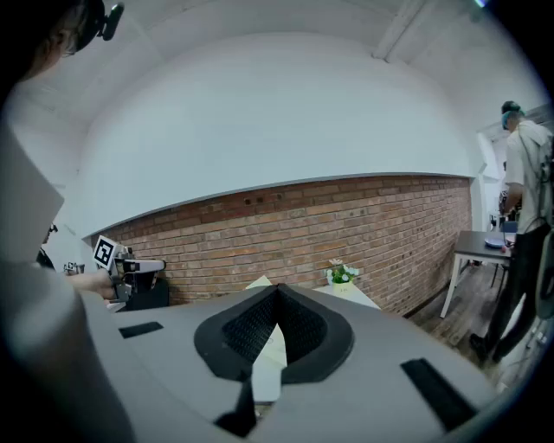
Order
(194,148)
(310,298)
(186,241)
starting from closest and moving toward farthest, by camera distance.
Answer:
(310,298) < (194,148) < (186,241)

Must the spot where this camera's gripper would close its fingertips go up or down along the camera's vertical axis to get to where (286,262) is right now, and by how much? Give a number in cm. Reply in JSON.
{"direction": "down", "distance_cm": 20.6}

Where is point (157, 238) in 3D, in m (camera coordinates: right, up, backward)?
(-0.912, -0.129, -0.785)

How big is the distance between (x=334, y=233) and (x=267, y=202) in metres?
0.469

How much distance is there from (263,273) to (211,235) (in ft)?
1.360

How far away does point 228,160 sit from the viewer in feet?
2.060

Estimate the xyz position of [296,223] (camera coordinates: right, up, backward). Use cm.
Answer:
(11.1, -1.4, -79.7)

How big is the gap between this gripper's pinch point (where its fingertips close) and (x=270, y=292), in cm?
1.5

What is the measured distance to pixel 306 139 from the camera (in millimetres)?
632

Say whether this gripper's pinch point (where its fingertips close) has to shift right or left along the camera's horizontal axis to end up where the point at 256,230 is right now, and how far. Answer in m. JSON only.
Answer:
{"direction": "left", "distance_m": 0.125}

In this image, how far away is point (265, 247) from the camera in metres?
0.798

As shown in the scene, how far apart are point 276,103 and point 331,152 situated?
43.6cm

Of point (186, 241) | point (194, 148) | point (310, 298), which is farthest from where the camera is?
point (186, 241)

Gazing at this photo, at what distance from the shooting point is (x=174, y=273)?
2.604 ft

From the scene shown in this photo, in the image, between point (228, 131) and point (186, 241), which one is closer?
point (228, 131)

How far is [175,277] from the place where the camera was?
0.794m

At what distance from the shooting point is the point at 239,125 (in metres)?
0.617

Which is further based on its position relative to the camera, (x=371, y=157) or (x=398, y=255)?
(x=398, y=255)

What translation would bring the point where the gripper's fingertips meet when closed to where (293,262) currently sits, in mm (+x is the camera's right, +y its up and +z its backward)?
(100, -207, -696)

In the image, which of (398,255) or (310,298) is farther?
(398,255)

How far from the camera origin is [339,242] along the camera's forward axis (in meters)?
0.804

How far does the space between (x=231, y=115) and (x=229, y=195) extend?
47.9cm

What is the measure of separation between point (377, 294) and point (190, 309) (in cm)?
126.5

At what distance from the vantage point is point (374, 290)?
821mm

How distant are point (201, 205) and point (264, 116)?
66.6 cm

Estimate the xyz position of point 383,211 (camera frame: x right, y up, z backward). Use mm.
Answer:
(760, 72, -804)

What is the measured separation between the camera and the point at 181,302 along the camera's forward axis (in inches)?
31.49
